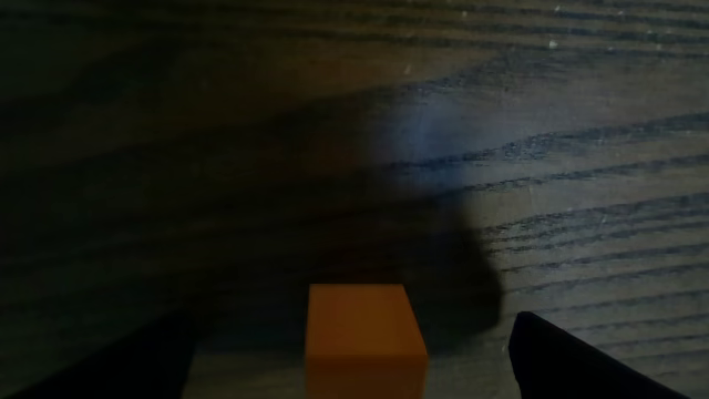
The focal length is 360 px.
Please report the distance between the fingertips and the orange cube near x=366, y=339. Reply in plain English.

Estimated at 2.0cm.

